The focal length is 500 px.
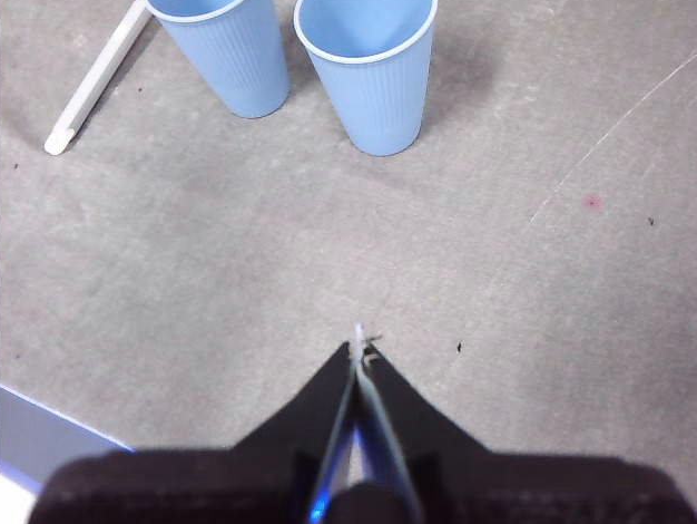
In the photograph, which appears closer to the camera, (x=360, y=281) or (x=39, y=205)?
(x=360, y=281)

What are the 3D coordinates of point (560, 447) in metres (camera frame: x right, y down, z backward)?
(0.117, 0.103, -0.278)

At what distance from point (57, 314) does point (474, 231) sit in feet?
0.985

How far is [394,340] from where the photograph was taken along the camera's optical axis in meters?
0.317

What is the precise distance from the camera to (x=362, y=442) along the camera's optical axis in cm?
11.6

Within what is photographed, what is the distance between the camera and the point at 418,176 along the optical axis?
0.360 meters

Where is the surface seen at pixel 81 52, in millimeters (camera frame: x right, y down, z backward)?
(-247, -194, -471)

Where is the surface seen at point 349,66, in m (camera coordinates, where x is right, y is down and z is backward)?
(0.000, -0.109, -0.280)

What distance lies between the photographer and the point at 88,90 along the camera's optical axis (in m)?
0.431

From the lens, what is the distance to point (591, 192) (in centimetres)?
33.2

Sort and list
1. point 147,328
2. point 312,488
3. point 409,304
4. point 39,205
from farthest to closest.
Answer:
point 39,205 > point 147,328 > point 409,304 > point 312,488

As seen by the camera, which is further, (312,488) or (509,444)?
(509,444)

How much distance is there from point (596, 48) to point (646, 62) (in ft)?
0.121

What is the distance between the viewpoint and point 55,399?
340mm

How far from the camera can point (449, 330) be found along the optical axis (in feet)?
1.029

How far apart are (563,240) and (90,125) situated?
0.388 m

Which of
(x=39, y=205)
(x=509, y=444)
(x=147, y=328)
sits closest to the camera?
(x=509, y=444)

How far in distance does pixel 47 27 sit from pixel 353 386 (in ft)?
1.792

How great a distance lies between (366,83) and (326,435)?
24.5cm

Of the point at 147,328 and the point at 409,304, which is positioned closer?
the point at 409,304

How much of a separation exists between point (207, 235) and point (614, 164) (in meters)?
0.288

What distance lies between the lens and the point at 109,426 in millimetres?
327

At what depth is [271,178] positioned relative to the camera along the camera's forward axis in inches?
14.99
